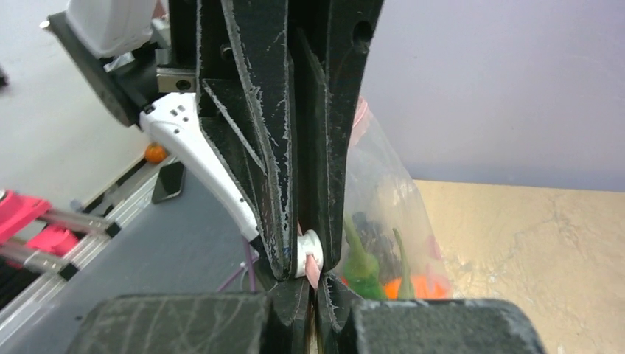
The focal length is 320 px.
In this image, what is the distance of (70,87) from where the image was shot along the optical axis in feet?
7.315

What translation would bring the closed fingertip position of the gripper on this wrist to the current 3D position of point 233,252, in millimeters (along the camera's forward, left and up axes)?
(420, 148, -91)

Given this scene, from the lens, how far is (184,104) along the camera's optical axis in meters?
0.381

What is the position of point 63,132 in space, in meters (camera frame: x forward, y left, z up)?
(2.260, 1.825, 0.348)

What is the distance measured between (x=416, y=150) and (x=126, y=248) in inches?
24.08

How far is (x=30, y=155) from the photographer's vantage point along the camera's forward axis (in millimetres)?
2142

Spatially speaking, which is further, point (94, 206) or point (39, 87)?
point (94, 206)

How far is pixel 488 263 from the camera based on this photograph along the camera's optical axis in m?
0.442

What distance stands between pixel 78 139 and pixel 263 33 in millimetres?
2887

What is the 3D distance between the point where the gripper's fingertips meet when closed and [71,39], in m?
0.369

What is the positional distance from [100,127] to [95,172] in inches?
13.96

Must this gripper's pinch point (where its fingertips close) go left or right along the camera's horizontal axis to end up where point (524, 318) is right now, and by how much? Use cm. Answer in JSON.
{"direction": "right", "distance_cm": 2.4}

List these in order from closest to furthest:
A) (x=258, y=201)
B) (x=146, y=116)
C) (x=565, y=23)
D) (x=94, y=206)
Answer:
(x=258, y=201) → (x=146, y=116) → (x=565, y=23) → (x=94, y=206)

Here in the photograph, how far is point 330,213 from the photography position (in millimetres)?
105

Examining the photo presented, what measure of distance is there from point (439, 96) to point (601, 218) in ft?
0.950

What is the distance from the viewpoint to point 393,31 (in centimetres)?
48.1

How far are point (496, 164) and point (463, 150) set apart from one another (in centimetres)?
5.9

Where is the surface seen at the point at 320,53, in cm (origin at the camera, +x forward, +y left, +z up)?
(9.7, -0.1, 3.9)

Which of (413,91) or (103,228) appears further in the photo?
(103,228)

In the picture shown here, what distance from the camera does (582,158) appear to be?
49.2 cm

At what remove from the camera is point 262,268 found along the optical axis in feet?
1.319

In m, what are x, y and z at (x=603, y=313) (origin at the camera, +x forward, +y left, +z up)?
(0.361, -0.326, -0.151)

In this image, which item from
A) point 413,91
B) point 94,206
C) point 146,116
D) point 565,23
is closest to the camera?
point 146,116

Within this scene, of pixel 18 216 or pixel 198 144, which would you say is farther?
pixel 18 216

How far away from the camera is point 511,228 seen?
476mm

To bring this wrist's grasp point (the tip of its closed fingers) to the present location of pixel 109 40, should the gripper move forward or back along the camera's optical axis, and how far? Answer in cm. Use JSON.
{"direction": "forward", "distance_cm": 16.8}

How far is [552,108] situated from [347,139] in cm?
50.2
